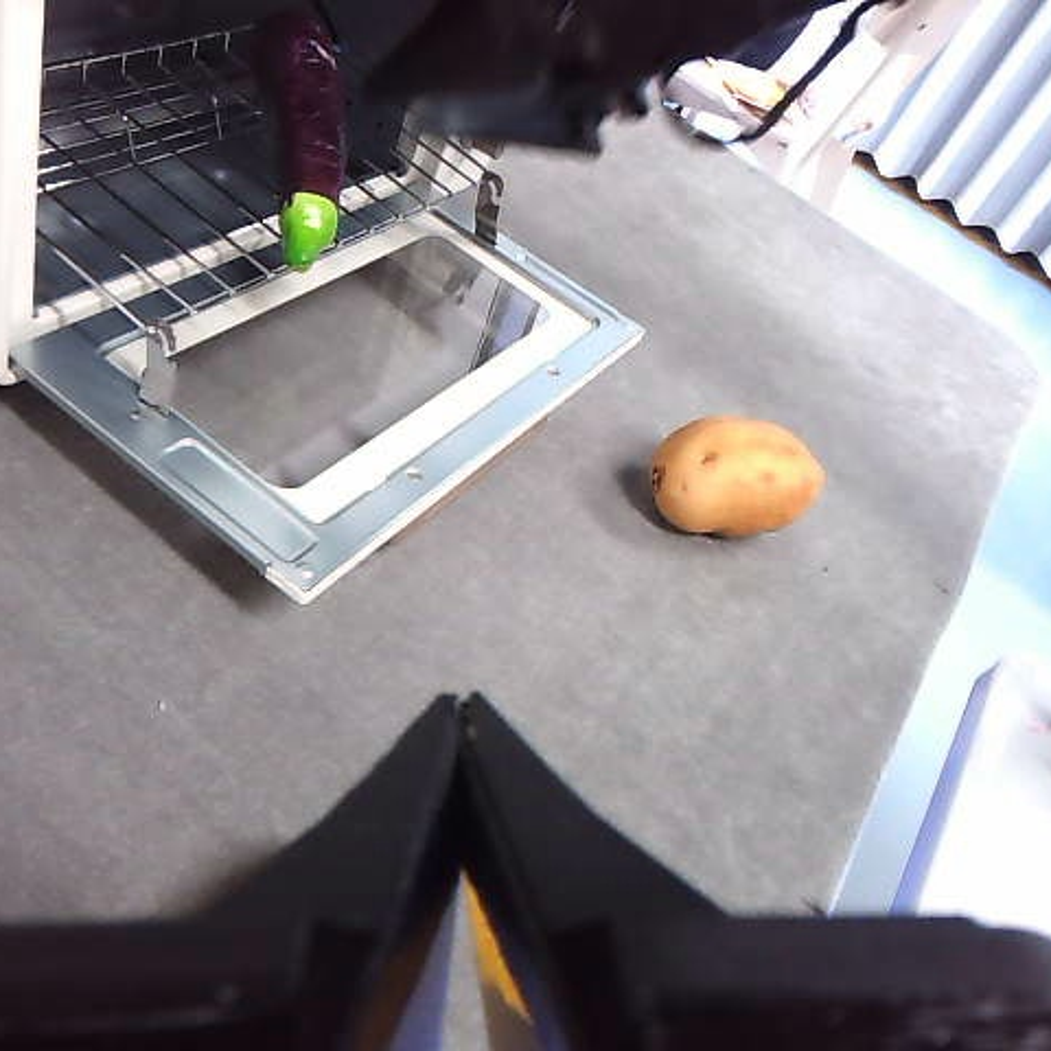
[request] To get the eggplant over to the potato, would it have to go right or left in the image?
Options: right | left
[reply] right
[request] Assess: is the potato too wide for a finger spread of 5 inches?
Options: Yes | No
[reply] No
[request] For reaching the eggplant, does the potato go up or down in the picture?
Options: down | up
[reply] up
